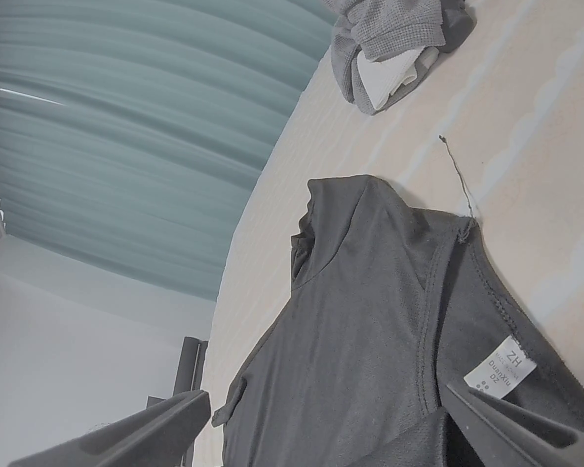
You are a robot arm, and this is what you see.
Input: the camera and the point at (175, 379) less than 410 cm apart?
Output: Yes
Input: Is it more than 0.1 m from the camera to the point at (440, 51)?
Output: Yes
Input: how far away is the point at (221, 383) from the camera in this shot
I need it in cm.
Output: 62.0 cm
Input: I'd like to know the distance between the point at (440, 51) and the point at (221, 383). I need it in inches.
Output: 31.6 in
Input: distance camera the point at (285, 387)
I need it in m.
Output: 0.272 m
